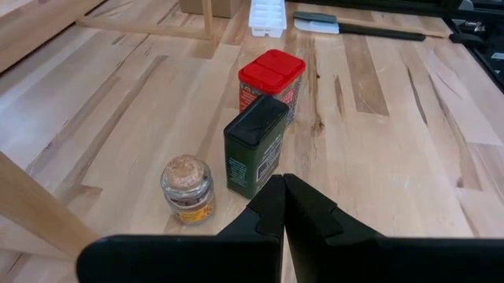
Q1. Across, is the jar at (186, 177) bigger than 20 millimetres?
A1. yes

Q2. Looking at this photo, what's the depth of the jar at (186, 177)? Give it in millimeters.
A2. about 193 millimetres

